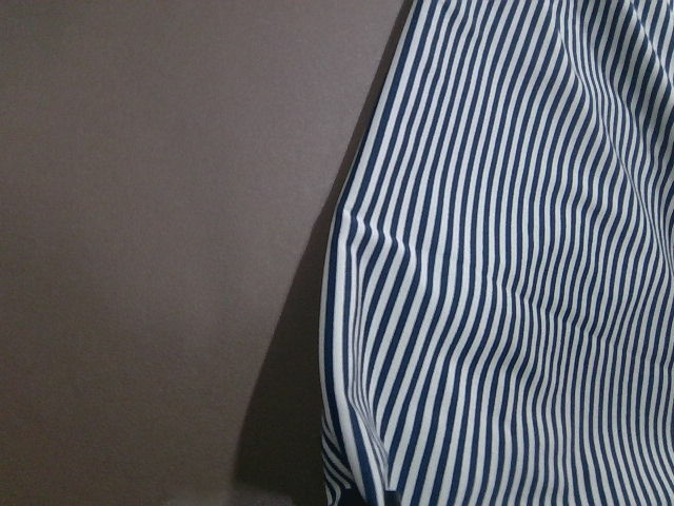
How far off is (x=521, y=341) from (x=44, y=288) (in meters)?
0.182

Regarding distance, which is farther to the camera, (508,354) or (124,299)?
(508,354)

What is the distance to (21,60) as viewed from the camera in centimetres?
15.4

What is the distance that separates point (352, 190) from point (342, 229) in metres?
0.018

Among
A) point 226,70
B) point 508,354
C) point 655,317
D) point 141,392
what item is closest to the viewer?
point 141,392

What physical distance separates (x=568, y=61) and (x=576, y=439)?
7.41 inches

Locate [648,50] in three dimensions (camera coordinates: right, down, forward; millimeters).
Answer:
(179, -119, 281)

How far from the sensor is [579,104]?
254 mm

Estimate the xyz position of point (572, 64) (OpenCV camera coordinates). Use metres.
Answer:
(0.125, -0.102, 0.261)

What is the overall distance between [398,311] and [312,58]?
0.353 feet

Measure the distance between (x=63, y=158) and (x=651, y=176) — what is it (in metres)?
0.293

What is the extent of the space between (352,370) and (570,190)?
0.157m

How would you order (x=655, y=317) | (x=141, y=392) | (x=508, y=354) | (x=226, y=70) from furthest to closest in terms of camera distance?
(x=655, y=317) > (x=508, y=354) > (x=226, y=70) > (x=141, y=392)

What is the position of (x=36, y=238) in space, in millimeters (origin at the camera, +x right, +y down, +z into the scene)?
(-91, -5, 148)

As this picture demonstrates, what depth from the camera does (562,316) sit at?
0.746 ft

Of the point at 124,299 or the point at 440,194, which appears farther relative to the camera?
the point at 440,194

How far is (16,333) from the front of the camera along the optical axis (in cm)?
14.2

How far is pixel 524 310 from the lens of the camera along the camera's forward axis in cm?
21.6

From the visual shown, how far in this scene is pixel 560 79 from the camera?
253mm

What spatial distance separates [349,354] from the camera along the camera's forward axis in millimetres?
163

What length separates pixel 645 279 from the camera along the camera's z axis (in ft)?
0.842

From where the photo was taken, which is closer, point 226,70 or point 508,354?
point 226,70

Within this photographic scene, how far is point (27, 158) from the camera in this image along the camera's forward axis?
0.151 meters
